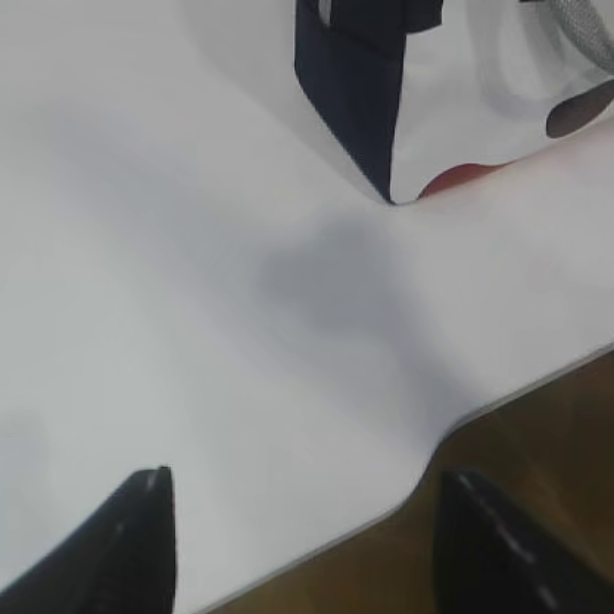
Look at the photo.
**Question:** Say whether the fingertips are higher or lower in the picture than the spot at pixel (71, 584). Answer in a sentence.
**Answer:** The fingertips are higher in the picture.

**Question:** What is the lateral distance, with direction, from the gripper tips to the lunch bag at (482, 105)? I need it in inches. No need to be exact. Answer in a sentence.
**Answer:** With respect to the gripper tips, the lateral displacement of the lunch bag at (482, 105) is 4 inches to the right.

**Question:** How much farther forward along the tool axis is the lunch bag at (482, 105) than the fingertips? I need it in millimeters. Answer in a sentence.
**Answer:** To be level with the lunch bag at (482, 105), the gripper must still advance 334 millimeters.

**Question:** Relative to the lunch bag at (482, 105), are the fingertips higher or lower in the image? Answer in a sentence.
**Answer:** In the image, the fingertips appear lower than the lunch bag at (482, 105).

